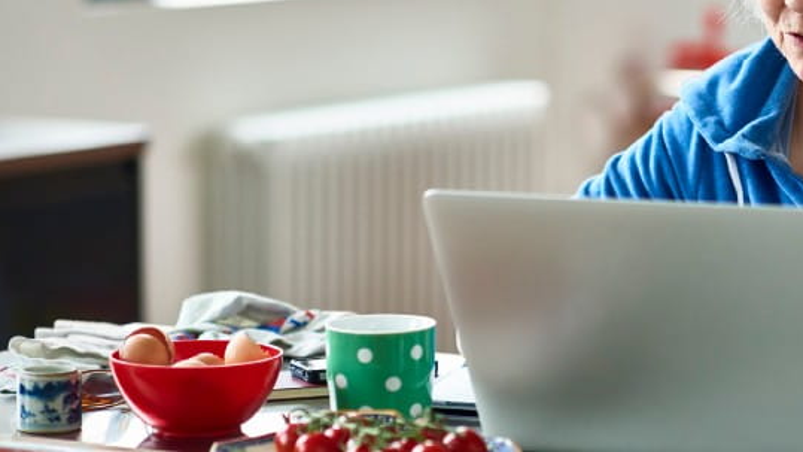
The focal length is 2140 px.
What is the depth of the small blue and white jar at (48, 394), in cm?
175.1
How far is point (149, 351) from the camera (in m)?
1.735
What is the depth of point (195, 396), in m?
1.700
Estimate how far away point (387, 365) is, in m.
1.727
